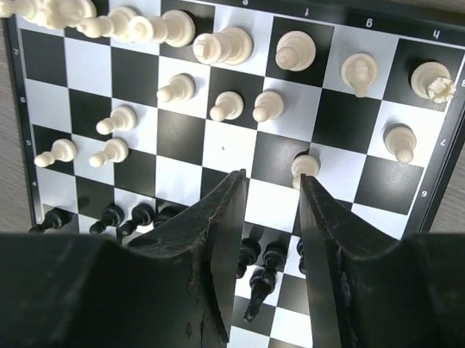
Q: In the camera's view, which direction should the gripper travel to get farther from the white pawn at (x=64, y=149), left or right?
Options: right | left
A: right
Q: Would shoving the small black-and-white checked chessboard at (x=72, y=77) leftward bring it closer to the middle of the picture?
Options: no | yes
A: no
